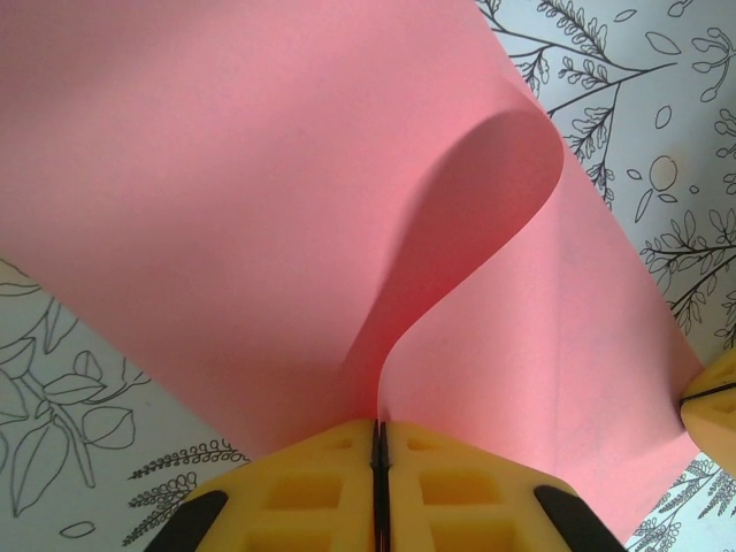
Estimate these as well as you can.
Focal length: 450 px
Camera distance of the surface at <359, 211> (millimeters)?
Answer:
92 millimeters from the camera.
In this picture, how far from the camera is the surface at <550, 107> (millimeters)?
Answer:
Roughly 102 millimeters.
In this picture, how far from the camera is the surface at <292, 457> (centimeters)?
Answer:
The depth is 7.4 centimeters.
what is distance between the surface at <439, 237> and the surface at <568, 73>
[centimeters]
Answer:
approx 4.9 centimeters
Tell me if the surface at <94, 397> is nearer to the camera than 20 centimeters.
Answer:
Yes
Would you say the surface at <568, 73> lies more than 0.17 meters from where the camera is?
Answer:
No
